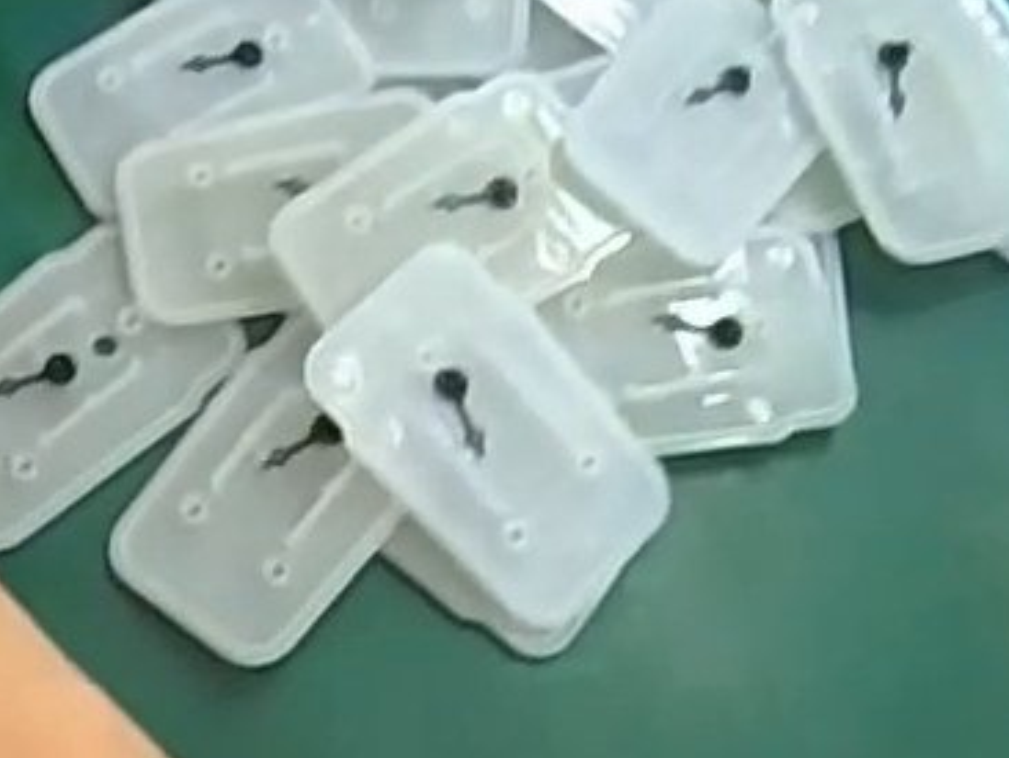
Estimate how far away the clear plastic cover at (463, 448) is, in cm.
32.0
